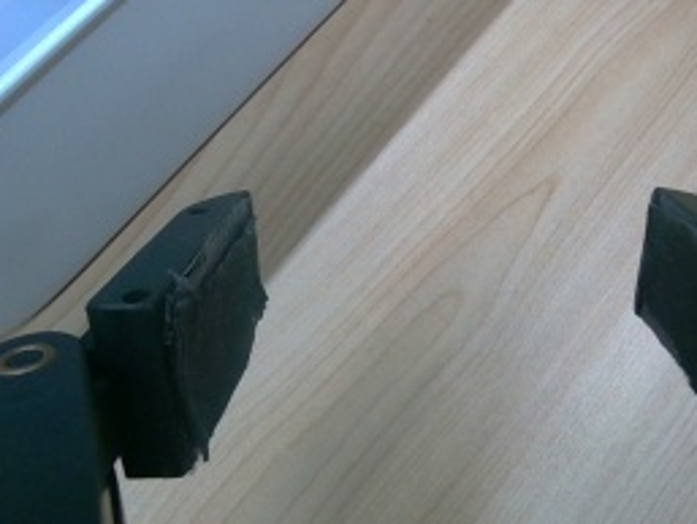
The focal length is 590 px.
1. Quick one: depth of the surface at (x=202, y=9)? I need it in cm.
14.0 cm or so.
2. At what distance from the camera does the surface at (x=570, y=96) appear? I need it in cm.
Approximately 19.3 cm.
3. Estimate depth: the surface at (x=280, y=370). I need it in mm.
Depth: 175 mm.
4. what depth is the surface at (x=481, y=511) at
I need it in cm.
Somewhere near 16.3 cm.
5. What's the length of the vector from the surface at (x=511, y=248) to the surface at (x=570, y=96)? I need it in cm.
It's about 5.9 cm.
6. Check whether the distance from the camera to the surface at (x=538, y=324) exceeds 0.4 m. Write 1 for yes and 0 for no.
0
